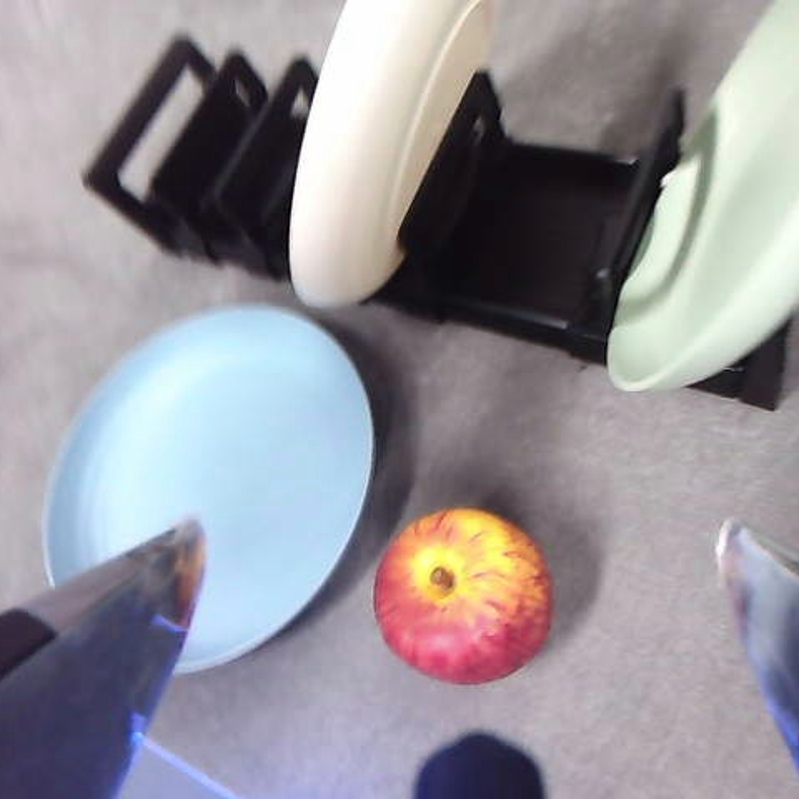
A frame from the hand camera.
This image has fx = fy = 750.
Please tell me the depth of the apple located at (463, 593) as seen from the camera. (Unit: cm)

Its depth is about 29.4 cm.

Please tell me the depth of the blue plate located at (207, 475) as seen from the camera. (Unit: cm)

Its depth is about 42.5 cm.

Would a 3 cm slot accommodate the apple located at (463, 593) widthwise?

no

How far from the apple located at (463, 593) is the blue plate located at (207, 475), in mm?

Estimated: 198 mm.

